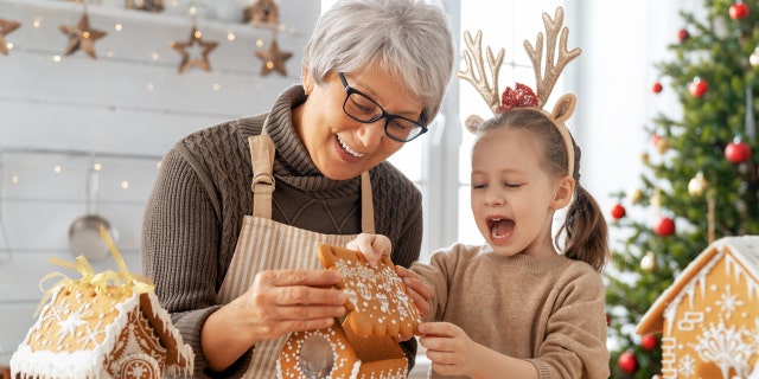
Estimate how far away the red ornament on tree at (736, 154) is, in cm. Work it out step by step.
Opposite edges: (724, 152), (751, 152)
Real size ≈ 10.8 cm
Apparent size = 751 − 724 = 27 px
Focal length ≈ 830 px
Distance = focal length × real size ÷ apparent size = 830 × 10.8 ÷ 27 = 332.0 cm
